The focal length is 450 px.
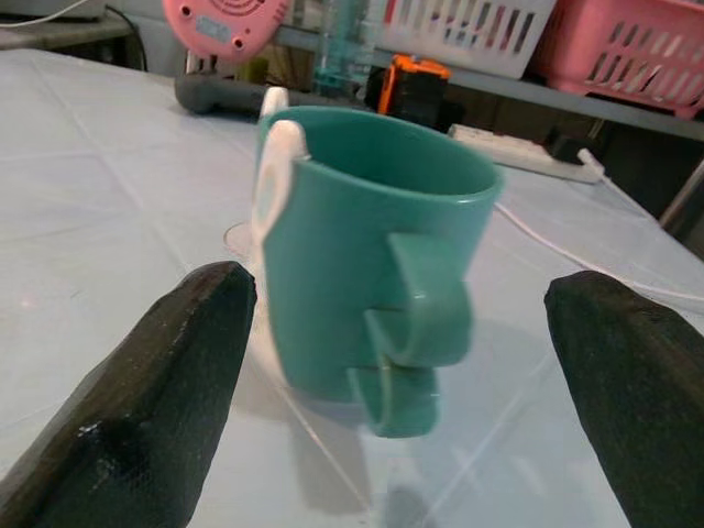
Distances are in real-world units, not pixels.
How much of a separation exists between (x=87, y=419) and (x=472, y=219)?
0.339 ft

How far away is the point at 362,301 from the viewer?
0.425 ft

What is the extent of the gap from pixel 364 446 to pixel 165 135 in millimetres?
320

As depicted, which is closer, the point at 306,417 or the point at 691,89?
the point at 306,417

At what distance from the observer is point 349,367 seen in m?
0.14

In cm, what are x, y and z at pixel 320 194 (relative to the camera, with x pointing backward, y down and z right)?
(-11.8, -1.6, -0.8)

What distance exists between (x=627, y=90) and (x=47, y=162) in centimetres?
64.3

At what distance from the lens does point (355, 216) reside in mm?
117

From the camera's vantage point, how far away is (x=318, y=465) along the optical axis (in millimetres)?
146

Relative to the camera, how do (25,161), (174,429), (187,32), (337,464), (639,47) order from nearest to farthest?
1. (174,429)
2. (337,464)
3. (25,161)
4. (187,32)
5. (639,47)

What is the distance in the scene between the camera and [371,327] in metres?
0.13

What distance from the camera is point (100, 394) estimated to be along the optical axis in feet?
0.19

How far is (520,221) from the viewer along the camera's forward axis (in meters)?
0.38

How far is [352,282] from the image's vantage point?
0.416 feet

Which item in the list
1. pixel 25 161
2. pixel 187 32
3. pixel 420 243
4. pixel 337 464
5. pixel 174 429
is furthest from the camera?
pixel 187 32

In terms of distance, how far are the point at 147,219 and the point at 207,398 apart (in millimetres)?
207

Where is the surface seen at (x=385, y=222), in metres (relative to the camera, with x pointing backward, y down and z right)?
(-0.117, -0.009, 0.009)

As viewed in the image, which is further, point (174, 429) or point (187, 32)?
point (187, 32)

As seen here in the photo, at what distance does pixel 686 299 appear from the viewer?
0.31 metres

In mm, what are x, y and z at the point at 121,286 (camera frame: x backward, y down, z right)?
(-201, 14, -104)

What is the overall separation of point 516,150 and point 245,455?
18.53 inches

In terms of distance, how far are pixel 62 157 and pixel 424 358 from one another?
301mm

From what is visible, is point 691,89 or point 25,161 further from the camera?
point 691,89
